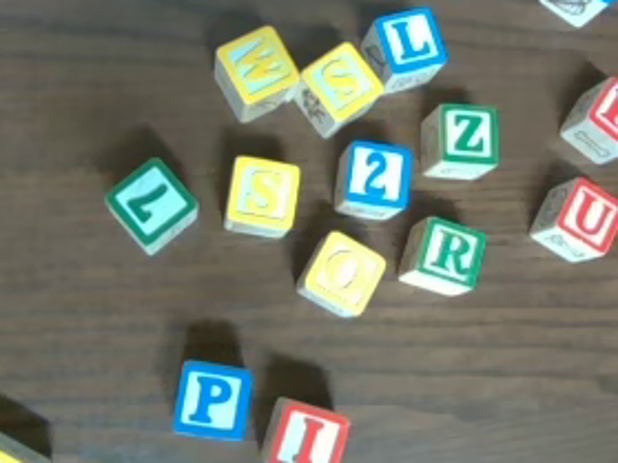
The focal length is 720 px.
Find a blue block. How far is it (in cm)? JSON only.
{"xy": [215, 384], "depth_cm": 31.1}
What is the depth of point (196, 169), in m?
0.354
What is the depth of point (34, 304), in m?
0.330
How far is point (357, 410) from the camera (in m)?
0.351
